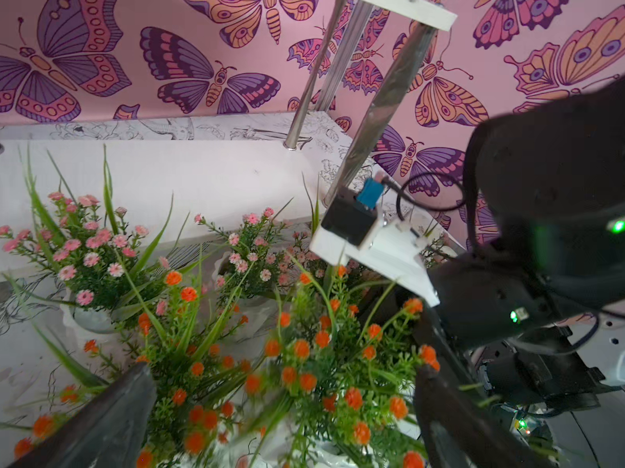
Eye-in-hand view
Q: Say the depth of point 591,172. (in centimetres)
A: about 11.1 centimetres
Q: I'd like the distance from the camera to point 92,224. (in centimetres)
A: about 19.8 centimetres
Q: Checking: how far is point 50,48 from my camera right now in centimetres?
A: about 38.2 centimetres
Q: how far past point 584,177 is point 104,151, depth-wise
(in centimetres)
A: about 24.2 centimetres
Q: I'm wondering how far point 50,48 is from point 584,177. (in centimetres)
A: about 65.4 centimetres
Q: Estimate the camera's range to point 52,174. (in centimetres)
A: about 29.9 centimetres
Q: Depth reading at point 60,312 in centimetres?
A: about 27.5 centimetres
